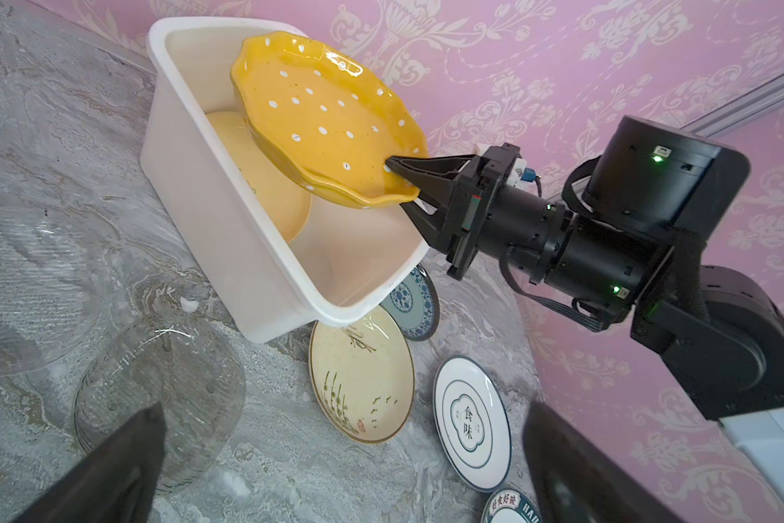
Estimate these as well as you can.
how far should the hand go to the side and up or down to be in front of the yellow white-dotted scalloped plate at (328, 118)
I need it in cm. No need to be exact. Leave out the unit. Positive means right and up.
[-1, 0]
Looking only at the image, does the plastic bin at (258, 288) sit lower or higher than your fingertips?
higher
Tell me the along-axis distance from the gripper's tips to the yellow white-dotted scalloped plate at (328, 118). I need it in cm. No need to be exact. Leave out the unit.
29
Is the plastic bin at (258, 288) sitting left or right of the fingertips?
left
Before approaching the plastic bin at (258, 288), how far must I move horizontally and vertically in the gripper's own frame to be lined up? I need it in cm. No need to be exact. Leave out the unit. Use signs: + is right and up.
[-9, -15]
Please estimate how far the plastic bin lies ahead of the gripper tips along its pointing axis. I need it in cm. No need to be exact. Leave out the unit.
25
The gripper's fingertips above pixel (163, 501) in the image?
yes
